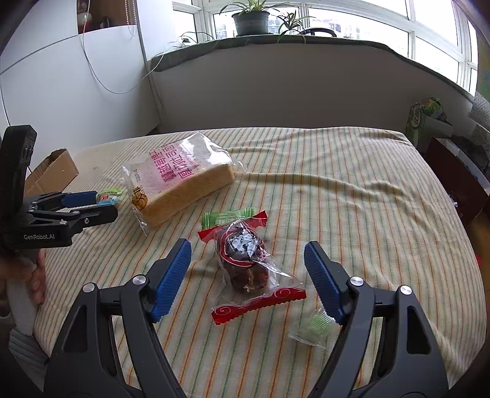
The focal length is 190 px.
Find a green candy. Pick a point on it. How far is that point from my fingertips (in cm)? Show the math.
Where the fingertips would meet: at (247, 245), depth ≈ 12.9 cm
Green candy: at (228, 216), depth ≈ 16.5 cm
Forward = object depth − fingertip depth = 16.5 − 12.9 = 3.6 cm
Right of the fingertips ≈ -1.6 cm
Down from the fingertips ≈ -1.6 cm
Total distance = √(forward² + right² + down²) = √(3.6² + (-1.6)² + (-1.6)²) = 4.3 cm
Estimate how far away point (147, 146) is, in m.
0.305
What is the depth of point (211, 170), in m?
0.178
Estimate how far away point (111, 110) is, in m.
0.502
